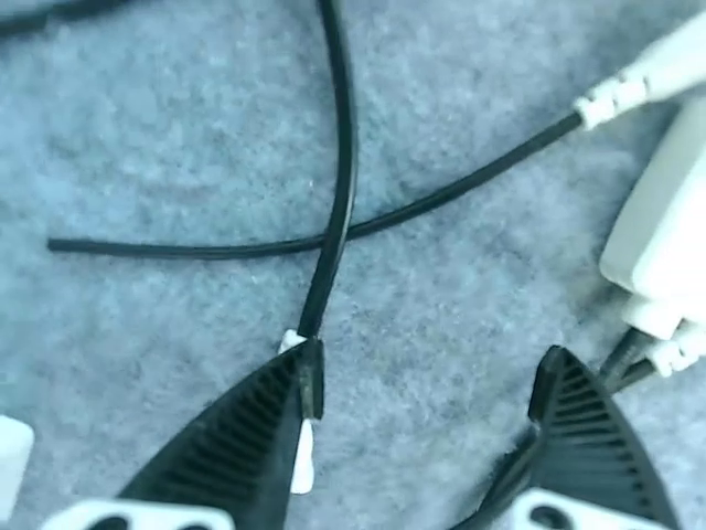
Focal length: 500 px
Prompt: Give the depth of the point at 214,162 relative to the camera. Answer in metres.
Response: 0.119

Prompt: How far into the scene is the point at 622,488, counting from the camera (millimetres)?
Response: 78

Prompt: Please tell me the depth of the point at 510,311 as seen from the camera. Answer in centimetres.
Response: 12.8

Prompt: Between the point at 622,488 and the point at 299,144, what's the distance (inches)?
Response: 3.7

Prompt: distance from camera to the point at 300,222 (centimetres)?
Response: 12.2

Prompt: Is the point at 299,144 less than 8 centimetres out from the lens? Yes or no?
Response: no

